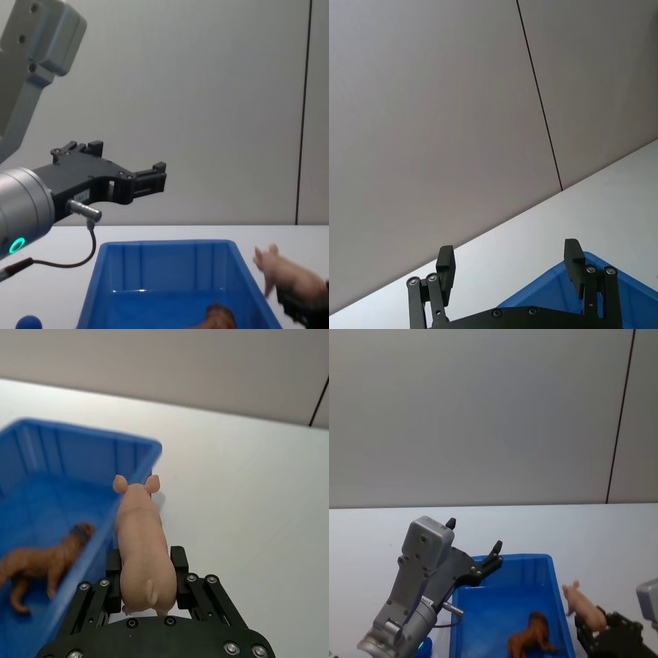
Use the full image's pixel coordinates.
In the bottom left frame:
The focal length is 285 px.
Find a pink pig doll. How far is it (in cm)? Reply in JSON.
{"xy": [141, 543], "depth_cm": 15.7}
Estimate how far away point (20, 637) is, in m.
0.208
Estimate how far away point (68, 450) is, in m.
0.338
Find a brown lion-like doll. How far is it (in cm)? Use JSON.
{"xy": [39, 565], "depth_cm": 22.4}
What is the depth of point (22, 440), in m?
0.341
